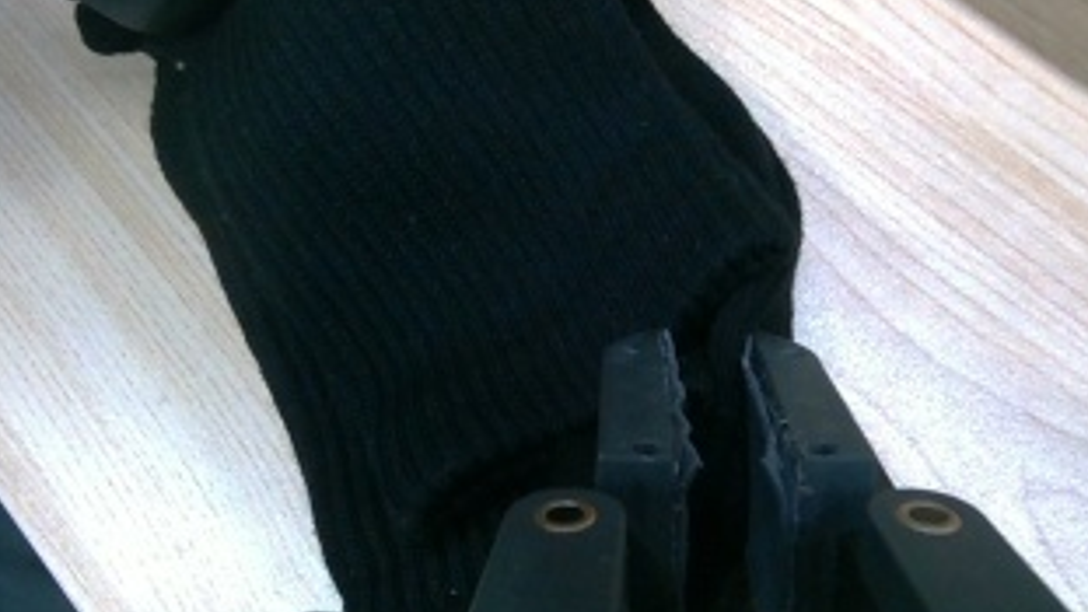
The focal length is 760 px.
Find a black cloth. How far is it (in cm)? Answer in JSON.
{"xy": [477, 180], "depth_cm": 11.2}
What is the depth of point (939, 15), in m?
0.139
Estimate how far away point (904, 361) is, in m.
0.128
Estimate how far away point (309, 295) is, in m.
0.112
